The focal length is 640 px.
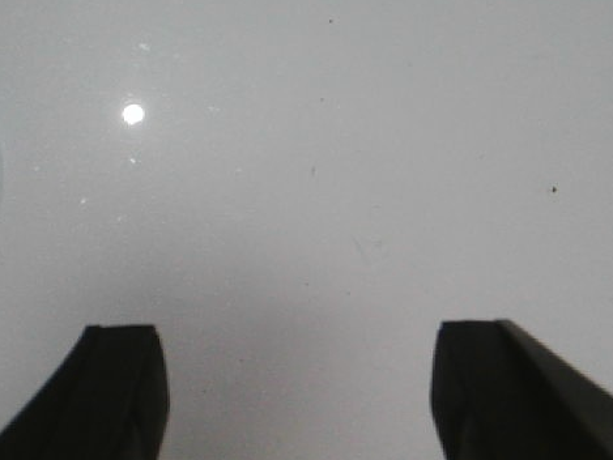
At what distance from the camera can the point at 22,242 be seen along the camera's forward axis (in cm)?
38.7

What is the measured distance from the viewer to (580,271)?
390mm

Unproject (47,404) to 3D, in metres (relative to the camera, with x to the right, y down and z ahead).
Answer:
(-0.035, 0.024, 0.088)

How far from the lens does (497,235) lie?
1.301 ft

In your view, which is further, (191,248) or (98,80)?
(98,80)

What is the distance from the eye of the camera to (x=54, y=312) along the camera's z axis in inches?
14.67

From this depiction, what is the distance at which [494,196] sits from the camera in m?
0.405

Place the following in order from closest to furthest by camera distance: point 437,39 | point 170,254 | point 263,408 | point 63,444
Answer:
1. point 63,444
2. point 263,408
3. point 170,254
4. point 437,39

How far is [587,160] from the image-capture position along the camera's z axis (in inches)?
16.39

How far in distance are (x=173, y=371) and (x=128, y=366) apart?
27.7cm

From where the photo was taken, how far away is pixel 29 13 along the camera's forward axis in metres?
0.445

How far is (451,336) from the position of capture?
10.6cm

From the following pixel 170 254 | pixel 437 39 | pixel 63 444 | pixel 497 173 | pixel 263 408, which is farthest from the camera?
pixel 437 39

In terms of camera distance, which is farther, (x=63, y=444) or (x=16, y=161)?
(x=16, y=161)

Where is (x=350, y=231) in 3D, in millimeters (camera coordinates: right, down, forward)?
(27, 1, 394)

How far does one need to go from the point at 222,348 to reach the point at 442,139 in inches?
7.55

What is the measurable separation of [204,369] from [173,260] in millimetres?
67

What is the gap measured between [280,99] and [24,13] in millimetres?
195

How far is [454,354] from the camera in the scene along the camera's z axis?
0.102m

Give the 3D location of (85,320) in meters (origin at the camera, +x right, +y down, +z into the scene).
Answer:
(-0.128, 0.052, 0.372)

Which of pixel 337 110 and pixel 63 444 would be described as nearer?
pixel 63 444

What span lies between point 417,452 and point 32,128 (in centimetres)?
30.7

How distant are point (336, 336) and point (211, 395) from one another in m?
0.077
